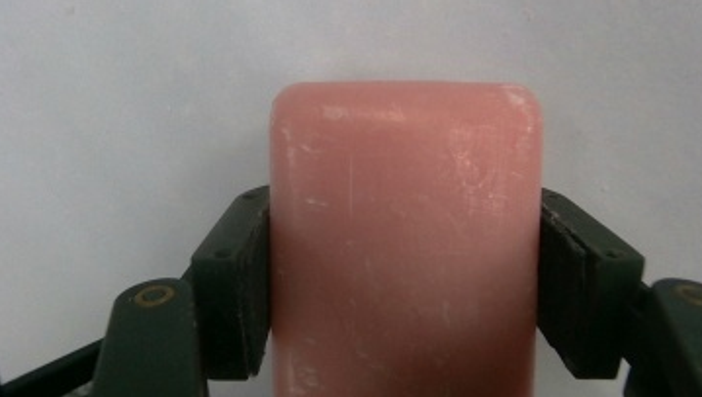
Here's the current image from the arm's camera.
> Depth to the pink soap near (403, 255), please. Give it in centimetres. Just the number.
7.5
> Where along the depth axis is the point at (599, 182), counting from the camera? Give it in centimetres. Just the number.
10.0
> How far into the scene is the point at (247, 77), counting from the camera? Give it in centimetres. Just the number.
10.5
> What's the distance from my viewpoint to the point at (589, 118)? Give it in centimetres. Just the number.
10.0
